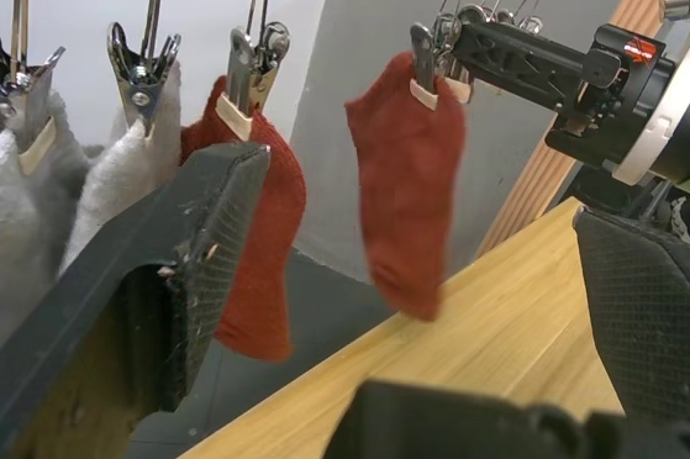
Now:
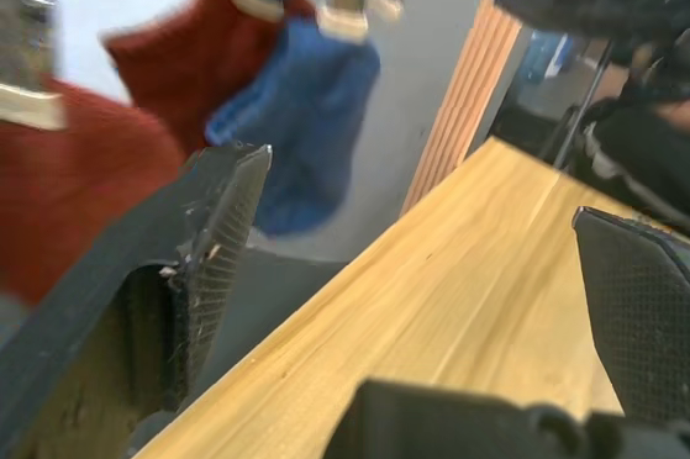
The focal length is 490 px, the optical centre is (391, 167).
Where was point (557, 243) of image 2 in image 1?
hidden
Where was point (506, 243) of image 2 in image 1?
[576, 297]
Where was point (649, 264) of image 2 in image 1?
on the gripper
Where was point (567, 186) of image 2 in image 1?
hidden
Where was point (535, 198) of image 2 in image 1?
hidden
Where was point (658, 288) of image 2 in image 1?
on the gripper
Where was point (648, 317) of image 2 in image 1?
on the gripper
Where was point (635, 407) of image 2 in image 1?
on the gripper
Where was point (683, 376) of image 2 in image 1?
on the gripper
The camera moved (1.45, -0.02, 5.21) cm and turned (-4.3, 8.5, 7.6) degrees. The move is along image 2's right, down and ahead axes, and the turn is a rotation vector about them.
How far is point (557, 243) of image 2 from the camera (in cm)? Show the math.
Match in image 1: hidden, so can't triangulate
Depth ≈ 48.2 cm
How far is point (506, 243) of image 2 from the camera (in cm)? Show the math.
Match in image 1: (576, 297)
Lens distortion: small
Corrected for the turn = (576, 297) rotated by (4.3, -8.5, -7.6) degrees = (507, 234)
Shift in y = 234 - 243 = -9 px, too small to triangulate
Depth ≈ 46.6 cm
